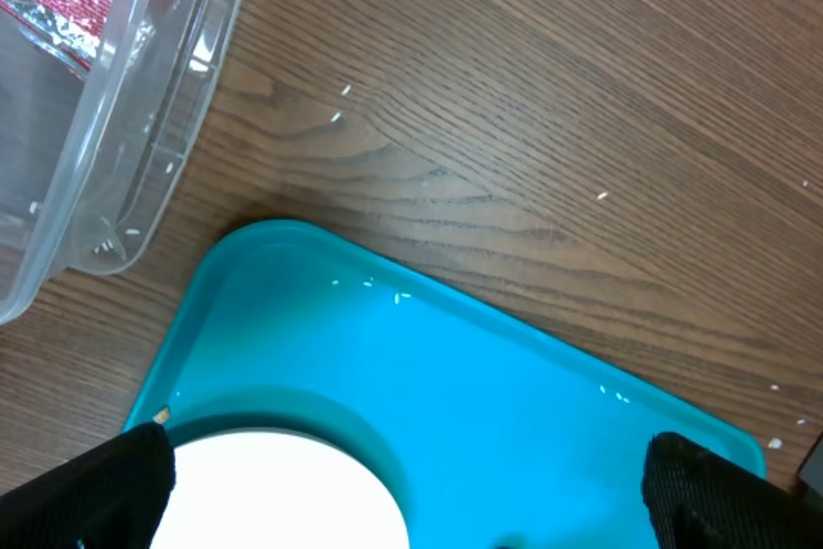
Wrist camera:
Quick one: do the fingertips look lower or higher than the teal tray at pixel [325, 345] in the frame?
In the frame, the fingertips appear lower than the teal tray at pixel [325, 345].
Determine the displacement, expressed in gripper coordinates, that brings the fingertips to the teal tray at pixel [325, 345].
Move the gripper 0.049 metres to the left, 0.090 metres down and 0.169 metres forward.
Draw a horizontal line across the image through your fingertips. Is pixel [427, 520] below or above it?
In the image, pixel [427, 520] is below the fingertips.
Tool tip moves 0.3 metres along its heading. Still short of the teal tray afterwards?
no
